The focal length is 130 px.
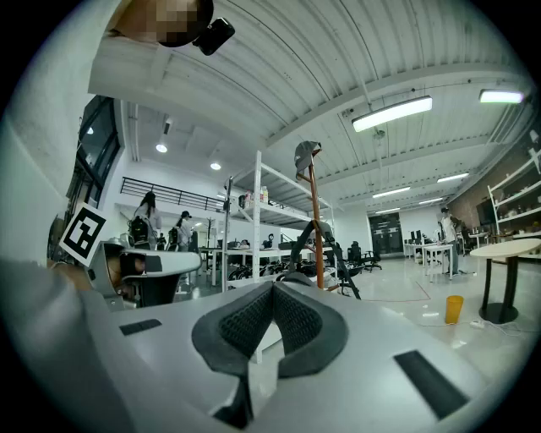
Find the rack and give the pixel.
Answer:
[316,227]

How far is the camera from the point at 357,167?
108.09 inches

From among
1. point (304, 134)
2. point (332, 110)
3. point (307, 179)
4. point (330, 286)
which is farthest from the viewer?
point (330, 286)

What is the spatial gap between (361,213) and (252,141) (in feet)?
17.415

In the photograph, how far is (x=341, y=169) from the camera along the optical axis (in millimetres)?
2912

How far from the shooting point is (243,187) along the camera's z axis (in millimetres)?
1669

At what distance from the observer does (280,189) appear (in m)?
1.746

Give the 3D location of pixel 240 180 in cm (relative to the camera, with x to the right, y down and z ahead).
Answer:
(-39.4, -46.6, 150.7)

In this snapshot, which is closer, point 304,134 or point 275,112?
point 275,112

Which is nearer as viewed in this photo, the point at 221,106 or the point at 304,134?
the point at 221,106

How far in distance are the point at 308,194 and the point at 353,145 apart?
1.544 metres

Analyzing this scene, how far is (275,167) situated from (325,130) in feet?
4.514

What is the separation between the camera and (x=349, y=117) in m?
1.487

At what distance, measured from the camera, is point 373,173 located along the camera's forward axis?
9.453ft

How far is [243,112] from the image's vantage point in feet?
4.999

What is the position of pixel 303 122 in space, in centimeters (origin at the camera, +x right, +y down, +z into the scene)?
(45.6, -139.7, 156.2)

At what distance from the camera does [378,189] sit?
367.9 centimetres

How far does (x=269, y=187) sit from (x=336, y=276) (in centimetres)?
220.7
